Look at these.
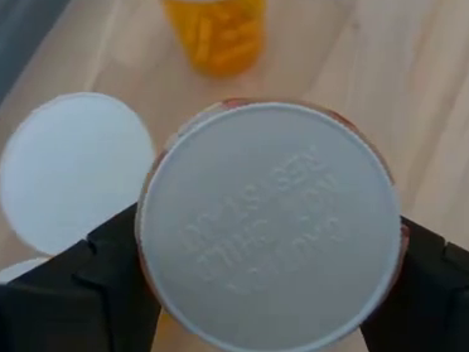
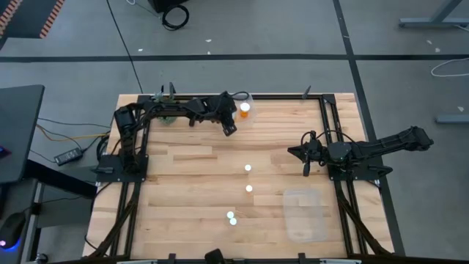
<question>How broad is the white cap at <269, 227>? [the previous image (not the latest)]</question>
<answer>roughly 3.9 centimetres</answer>
